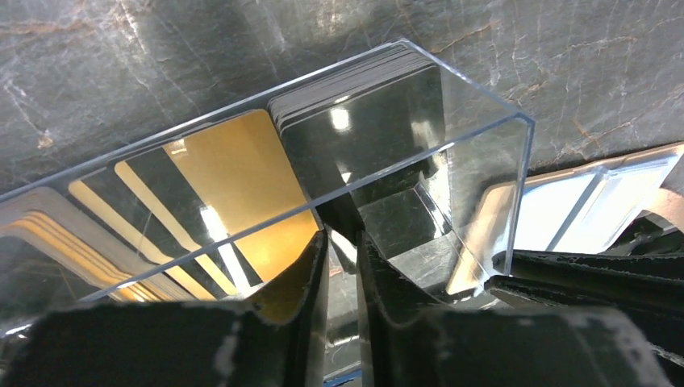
What's the distance from my viewpoint to the surface at (224, 128)?
Options: 12.1 centimetres | 26.6 centimetres

12.1 centimetres

How far off is the surface at (554, 227) from whoever took this picture?
Options: 23.2 centimetres | 13.9 centimetres

23.2 centimetres

What's the z-distance of the surface at (442, 47) from the camera?
Options: 13.2 centimetres | 6.1 centimetres

13.2 centimetres

Estimate, in the real 3D scene, the distance from the surface at (554, 227) to the surface at (89, 216).
Options: 25.5 centimetres | 48.4 centimetres | 91.9 centimetres

25.5 centimetres

What's the distance from my viewpoint to the surface at (547, 110)?
Options: 28.4 centimetres | 17.1 centimetres | 10.4 centimetres

17.1 centimetres

